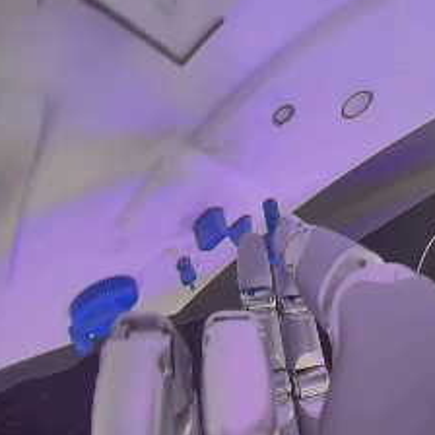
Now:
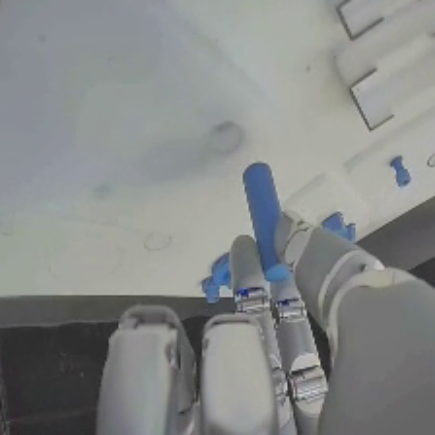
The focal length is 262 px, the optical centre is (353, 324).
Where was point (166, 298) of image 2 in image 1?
[40, 357]
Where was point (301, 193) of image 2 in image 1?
[143, 200]
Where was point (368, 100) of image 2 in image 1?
[151, 6]
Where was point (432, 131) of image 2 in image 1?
[343, 62]
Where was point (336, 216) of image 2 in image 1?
[215, 216]
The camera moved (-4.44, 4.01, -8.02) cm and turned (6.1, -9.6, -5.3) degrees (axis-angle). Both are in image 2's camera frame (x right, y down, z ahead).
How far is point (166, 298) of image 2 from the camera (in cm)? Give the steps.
Same point in image 1: (40, 357)
Lens distortion: too large to triangulate
Estimated depth ≈ 25.9 cm
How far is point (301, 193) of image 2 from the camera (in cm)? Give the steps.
Same point in image 1: (143, 200)
Lens distortion: too large to triangulate
Estimated depth ≈ 21.3 cm
